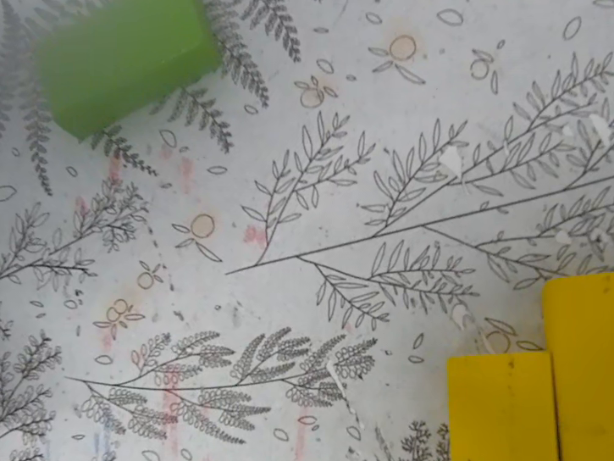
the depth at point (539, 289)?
Point (539, 289) sits 6.8 in from the camera.
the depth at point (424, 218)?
Point (424, 218) sits 7.4 in from the camera.
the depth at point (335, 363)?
Point (335, 363) sits 7.3 in from the camera.
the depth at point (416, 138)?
Point (416, 138) sits 7.7 in from the camera.
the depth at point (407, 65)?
Point (407, 65) sits 7.9 in from the camera.
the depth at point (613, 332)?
Point (613, 332) sits 5.9 in from the camera.
